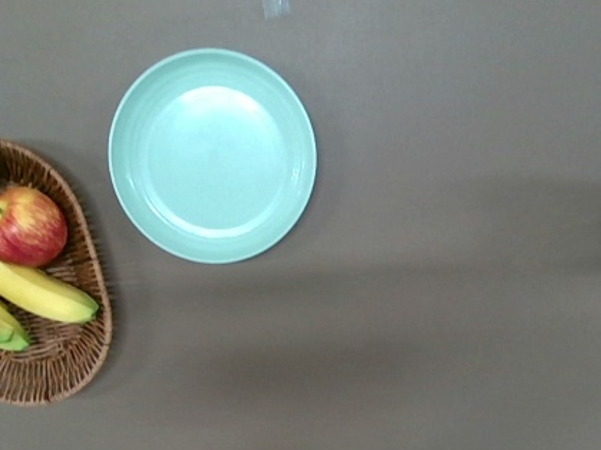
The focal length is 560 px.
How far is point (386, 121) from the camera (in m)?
0.533
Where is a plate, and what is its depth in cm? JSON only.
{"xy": [213, 148], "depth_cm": 54.1}
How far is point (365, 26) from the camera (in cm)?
51.3
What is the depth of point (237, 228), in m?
0.557
